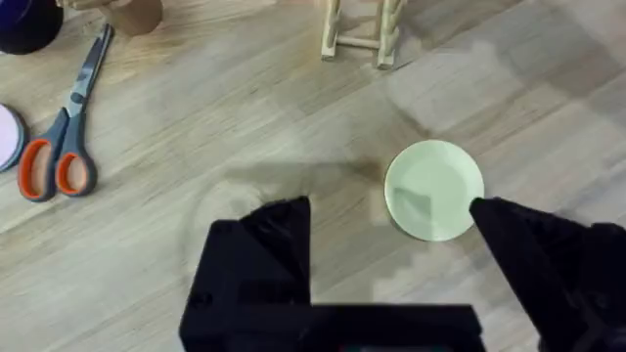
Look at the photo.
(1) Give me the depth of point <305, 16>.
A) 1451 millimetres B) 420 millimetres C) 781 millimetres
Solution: B
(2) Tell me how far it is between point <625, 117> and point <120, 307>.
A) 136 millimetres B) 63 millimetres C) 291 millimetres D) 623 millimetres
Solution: D
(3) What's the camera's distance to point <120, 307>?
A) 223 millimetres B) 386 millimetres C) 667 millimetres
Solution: B
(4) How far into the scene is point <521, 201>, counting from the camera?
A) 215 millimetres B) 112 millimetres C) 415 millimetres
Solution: C
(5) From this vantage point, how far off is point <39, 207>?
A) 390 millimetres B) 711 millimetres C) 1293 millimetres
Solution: A
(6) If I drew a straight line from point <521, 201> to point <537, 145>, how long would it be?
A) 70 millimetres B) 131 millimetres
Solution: A
